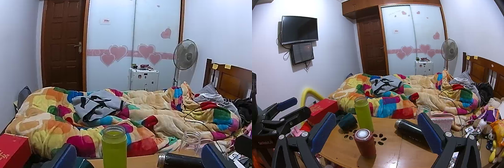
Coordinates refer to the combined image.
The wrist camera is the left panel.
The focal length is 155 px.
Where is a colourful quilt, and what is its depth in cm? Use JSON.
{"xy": [132, 113], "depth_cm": 99.0}
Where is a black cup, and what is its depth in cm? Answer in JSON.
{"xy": [180, 164], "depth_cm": 43.2}
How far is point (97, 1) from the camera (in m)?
1.889
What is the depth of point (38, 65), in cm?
240.4
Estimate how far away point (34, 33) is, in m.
2.086
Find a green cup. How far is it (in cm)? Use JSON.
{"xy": [113, 156], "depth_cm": 34.8}
